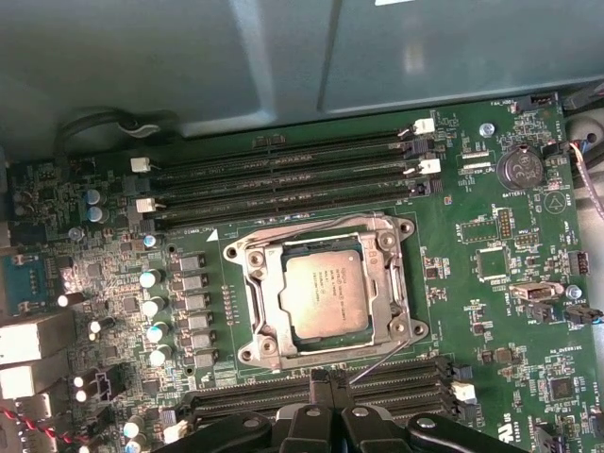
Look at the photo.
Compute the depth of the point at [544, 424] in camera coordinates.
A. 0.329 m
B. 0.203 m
B
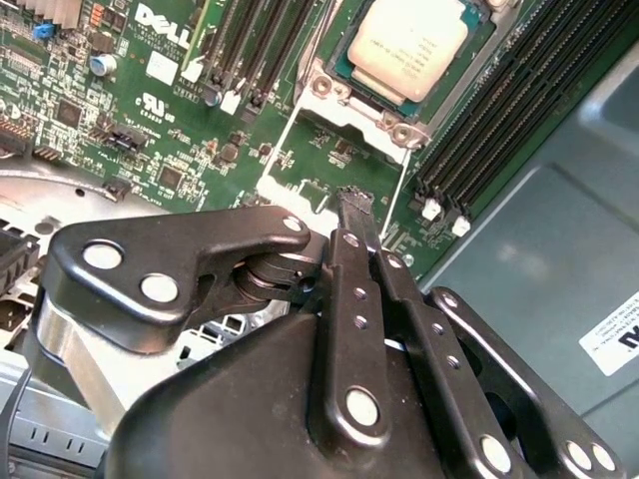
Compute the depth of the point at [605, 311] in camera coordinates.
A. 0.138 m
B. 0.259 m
A
